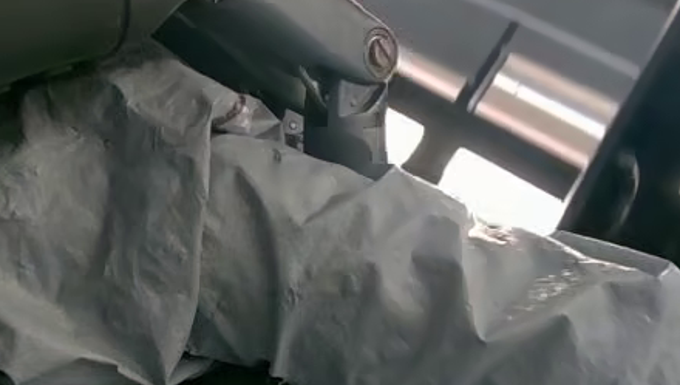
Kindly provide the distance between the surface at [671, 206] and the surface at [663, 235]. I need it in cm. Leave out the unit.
1.4

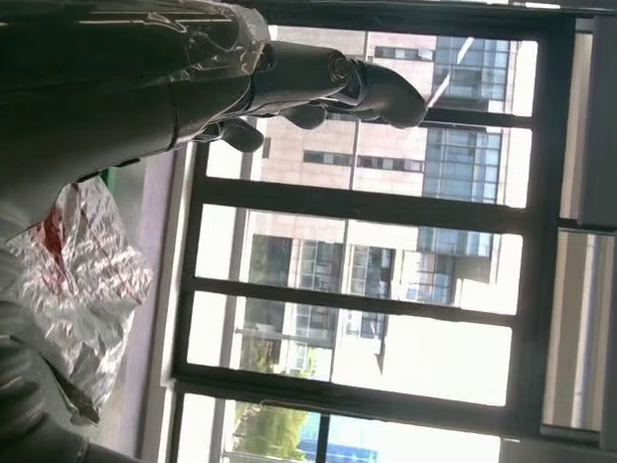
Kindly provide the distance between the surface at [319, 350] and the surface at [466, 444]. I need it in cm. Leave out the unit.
93.7

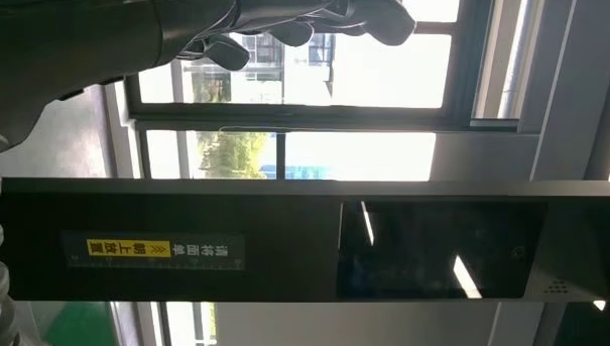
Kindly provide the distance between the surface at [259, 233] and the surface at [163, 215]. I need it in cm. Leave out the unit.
10.2

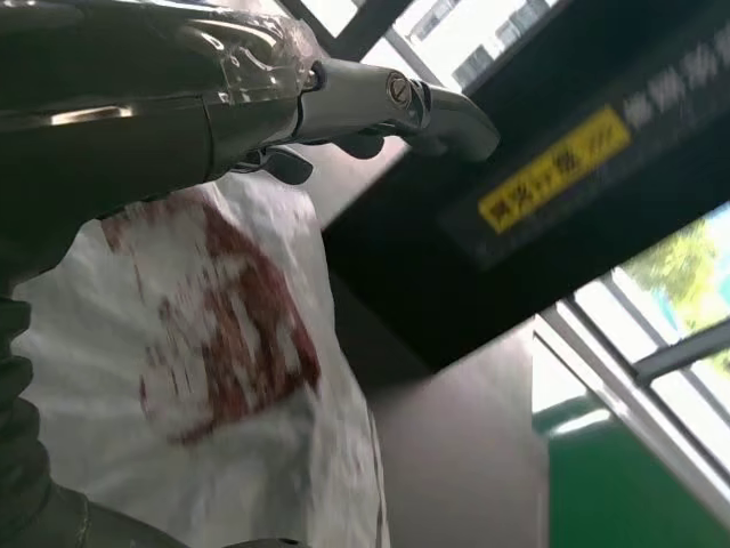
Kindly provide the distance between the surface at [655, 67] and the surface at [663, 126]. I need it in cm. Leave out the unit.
3.1

